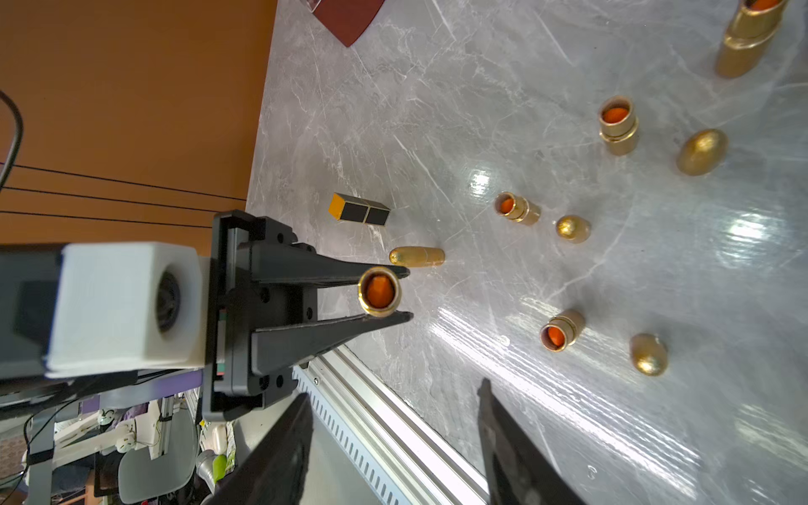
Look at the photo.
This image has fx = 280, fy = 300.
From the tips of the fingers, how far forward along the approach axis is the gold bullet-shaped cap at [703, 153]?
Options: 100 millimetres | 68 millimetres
100 millimetres
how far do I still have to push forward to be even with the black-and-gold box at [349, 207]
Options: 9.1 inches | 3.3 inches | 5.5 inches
9.1 inches
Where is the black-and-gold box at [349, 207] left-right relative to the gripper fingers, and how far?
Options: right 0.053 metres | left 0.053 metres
left 0.053 metres
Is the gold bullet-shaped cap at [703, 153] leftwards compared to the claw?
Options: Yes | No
No
